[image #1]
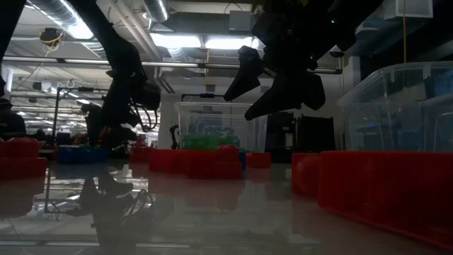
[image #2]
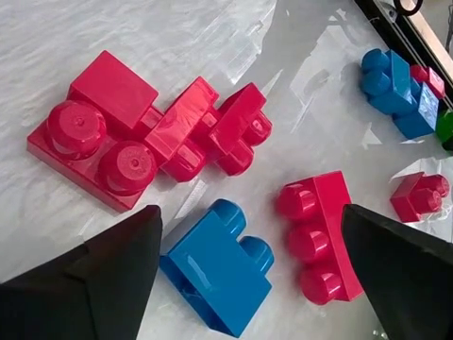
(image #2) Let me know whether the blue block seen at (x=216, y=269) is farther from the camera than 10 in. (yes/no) No
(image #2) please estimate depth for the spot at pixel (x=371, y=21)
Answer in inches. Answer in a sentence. It's 16.9 in away.
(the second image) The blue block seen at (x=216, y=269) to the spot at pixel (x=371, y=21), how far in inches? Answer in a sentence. The distance is about 16.6 in.
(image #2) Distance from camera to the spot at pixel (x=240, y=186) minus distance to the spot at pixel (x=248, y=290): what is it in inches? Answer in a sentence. The spot at pixel (x=240, y=186) sits 2.3 in further back.
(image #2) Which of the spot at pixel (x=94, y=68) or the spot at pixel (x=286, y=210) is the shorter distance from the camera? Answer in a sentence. That would be the spot at pixel (x=94, y=68).
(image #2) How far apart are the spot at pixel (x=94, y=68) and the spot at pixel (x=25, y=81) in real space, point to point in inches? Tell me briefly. 1.8 in
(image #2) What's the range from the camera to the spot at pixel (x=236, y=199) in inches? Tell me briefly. Roughly 9.1 in.
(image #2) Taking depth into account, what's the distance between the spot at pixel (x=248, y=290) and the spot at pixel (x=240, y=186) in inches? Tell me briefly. Approximately 3.2 in.
